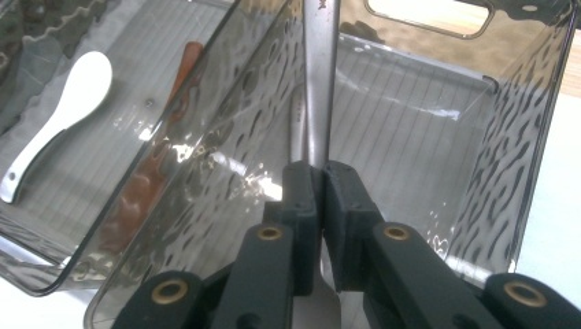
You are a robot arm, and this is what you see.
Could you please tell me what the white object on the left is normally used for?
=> Eating or serving soup
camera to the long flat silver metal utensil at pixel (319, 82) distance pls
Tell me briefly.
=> 8.3 centimeters.
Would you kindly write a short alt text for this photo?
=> Robot gripper holding a metal utensil over clear bins
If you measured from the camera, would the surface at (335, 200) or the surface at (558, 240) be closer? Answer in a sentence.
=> The surface at (335, 200) is nearer the lens.
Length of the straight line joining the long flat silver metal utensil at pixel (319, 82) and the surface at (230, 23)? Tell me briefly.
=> Roughly 13.0 centimeters in a straight line.
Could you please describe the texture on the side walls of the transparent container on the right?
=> The side walls have a raised, rippled pattern of small elongated dimples.
